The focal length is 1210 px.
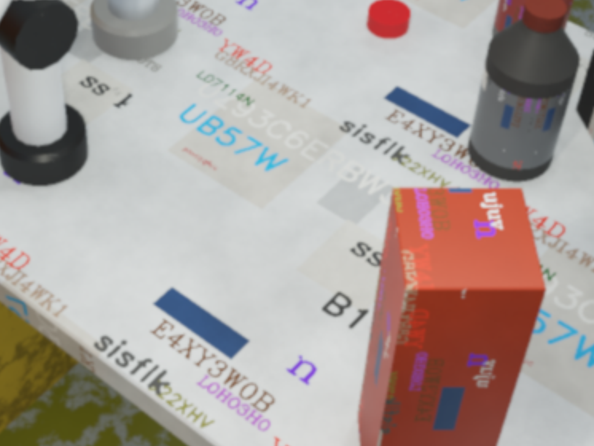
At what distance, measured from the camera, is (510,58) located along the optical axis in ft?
2.968

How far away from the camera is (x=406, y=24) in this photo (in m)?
1.088

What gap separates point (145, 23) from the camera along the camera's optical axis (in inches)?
40.84

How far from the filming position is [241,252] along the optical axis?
3.010 ft

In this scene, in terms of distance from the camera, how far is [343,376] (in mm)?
848

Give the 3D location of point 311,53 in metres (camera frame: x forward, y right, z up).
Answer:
(1.074, 0.013, 0.151)

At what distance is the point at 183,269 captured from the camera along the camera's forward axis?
0.904 metres

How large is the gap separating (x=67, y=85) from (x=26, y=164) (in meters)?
0.127

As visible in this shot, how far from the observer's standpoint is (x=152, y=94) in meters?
1.029

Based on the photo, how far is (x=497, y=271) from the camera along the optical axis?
62.2 cm

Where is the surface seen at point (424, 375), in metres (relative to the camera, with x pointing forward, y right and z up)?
(0.670, 0.069, -0.083)

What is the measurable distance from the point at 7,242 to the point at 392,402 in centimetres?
36.4

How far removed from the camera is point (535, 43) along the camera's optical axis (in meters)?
0.895

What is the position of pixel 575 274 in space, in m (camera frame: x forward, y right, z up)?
(0.920, 0.207, -0.038)

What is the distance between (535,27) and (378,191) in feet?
0.586
